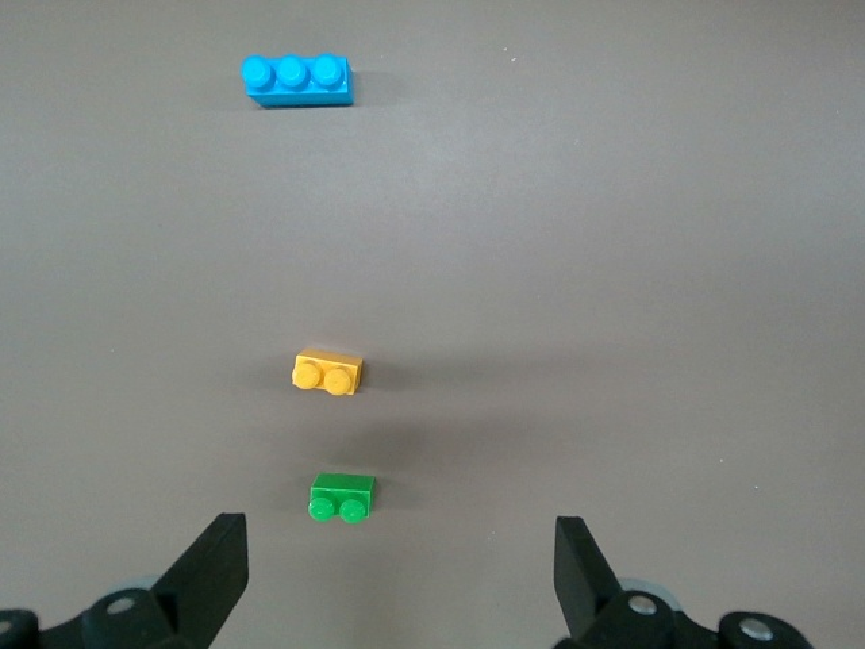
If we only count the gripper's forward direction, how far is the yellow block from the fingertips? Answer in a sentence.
The forward offset of the yellow block from the gripper's fingertips along the gripper's axis is 35.7 cm.
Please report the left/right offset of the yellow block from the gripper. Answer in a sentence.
Seen from the wrist camera, the yellow block is offset from the fingertips by 10.7 cm left.
